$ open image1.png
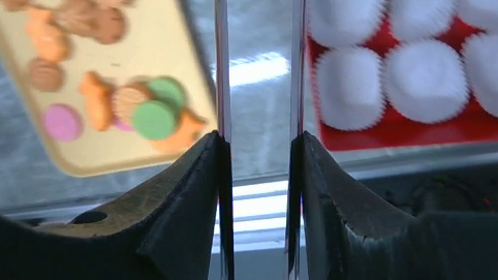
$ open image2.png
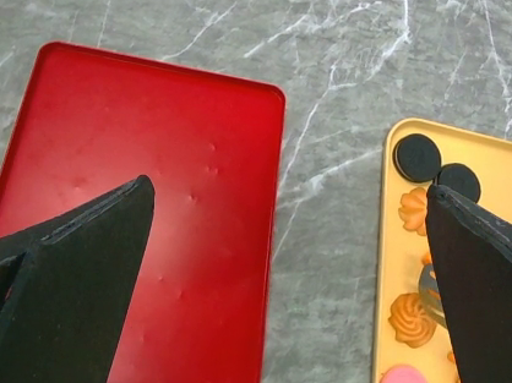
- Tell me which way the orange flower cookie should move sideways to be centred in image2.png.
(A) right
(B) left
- B
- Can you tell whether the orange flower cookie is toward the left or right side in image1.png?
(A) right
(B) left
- B
